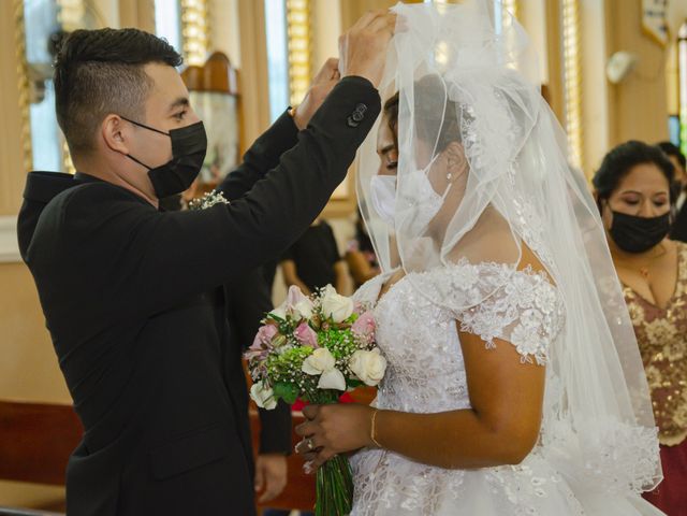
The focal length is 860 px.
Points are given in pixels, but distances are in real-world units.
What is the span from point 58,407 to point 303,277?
116 inches

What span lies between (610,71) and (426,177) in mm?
13145

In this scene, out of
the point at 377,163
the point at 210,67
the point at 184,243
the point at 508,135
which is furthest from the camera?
the point at 210,67

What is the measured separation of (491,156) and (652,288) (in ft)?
4.95

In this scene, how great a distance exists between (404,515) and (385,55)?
44.9 inches

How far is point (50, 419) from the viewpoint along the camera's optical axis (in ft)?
14.1

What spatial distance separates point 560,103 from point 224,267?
12.6m

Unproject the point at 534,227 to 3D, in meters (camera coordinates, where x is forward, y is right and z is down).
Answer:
(2.17, 0.48, -0.08)

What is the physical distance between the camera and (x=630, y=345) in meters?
2.54

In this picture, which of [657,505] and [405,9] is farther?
[657,505]

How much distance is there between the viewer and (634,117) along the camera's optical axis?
14.5 metres

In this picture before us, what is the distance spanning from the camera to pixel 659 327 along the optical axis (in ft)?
10.5

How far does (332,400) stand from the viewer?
228 cm

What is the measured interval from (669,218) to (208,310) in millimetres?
2085

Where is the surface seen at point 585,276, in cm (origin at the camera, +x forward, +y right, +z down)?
(236, 66, 5)

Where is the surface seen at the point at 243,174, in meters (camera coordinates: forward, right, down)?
(2.61, -0.30, -0.25)

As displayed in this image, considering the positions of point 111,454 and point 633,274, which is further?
point 633,274

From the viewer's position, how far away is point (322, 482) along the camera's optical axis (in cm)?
237

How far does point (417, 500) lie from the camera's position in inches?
85.7

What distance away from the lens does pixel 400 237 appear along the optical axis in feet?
7.28

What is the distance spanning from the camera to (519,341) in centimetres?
199

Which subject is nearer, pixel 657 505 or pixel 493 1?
pixel 493 1

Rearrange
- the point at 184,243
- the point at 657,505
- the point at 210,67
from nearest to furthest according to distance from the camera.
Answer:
the point at 184,243
the point at 657,505
the point at 210,67
